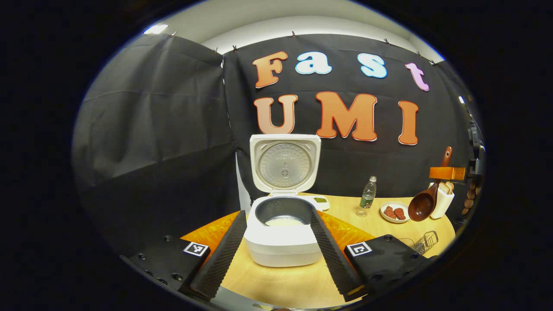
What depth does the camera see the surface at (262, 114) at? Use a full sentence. Seen from the camera, the surface at (262, 114) lies at a depth of 0.970 m.
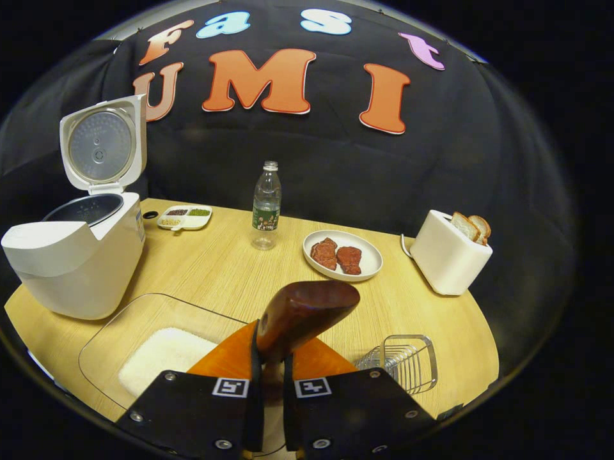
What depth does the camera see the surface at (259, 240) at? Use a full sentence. Seen from the camera, the surface at (259, 240) lies at a depth of 0.484 m.
